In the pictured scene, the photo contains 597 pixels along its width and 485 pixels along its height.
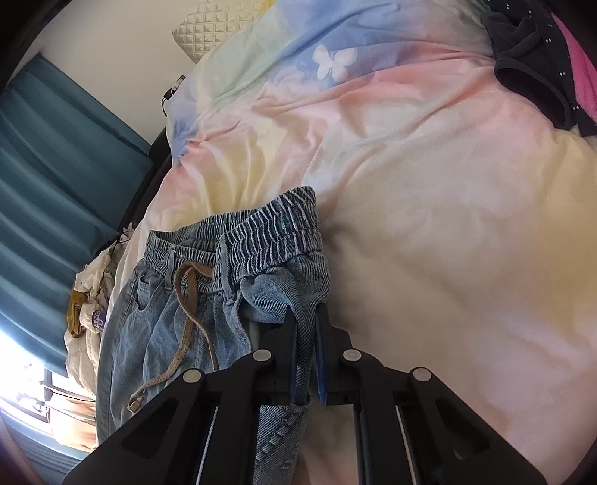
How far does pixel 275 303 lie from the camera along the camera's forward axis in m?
0.134

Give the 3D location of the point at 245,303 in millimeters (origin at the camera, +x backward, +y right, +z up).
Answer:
(-157, -42, -38)

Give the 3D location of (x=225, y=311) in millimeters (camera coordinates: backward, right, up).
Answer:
(-178, -65, -51)

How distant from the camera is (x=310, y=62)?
248 mm

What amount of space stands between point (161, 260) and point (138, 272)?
0.077 meters

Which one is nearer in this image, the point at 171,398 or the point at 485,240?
the point at 171,398

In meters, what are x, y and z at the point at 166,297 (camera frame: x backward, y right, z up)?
(-0.254, -0.178, -0.061)

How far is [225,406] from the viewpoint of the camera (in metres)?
0.051

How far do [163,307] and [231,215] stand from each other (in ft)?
0.493

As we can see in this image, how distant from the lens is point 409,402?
0.188ft

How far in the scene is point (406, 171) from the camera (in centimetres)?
15.6

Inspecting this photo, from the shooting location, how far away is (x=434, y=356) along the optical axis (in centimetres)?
10.3

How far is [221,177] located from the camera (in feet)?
1.119

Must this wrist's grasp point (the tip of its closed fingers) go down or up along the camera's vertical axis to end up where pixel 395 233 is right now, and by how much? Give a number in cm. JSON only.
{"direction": "up", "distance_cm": 4.8}

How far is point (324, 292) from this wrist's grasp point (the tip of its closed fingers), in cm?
1.6

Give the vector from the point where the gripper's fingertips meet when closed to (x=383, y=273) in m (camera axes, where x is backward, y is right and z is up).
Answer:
(-0.016, 0.051, 0.021)

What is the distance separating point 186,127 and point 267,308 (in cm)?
68.6

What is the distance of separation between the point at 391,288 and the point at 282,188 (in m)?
0.157

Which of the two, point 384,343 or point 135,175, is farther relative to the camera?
point 135,175

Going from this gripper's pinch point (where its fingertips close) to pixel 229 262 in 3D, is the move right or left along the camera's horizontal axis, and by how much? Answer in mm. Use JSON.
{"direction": "left", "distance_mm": 63}

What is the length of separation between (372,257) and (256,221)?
9.0cm

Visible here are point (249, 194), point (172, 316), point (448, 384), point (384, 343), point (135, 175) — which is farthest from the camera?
point (135, 175)

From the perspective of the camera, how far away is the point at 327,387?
2.58 inches

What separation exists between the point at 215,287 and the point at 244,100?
15.51 inches

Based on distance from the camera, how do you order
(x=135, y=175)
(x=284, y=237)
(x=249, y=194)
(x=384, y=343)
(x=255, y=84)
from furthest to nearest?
(x=135, y=175)
(x=255, y=84)
(x=249, y=194)
(x=284, y=237)
(x=384, y=343)

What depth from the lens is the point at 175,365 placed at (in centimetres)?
19.6
